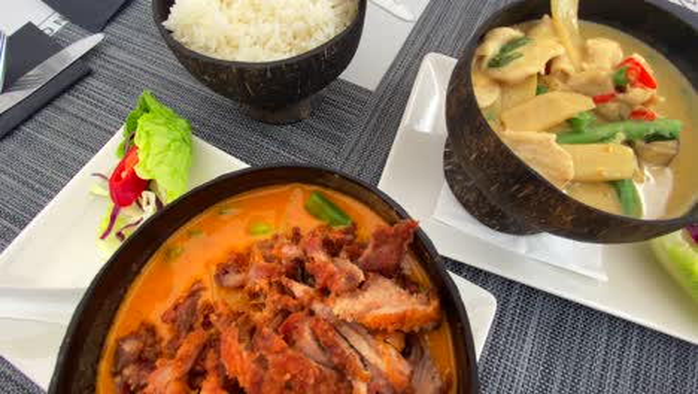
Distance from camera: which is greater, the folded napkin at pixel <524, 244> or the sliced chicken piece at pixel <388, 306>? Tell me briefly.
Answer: The folded napkin is further away.
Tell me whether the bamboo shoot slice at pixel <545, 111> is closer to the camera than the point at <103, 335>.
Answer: no
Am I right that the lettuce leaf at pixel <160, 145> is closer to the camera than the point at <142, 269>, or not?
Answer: no
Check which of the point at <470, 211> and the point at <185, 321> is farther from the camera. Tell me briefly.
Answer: Farther: the point at <470, 211>
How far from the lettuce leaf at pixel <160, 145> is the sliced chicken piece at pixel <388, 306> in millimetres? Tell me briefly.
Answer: Approximately 193 mm.
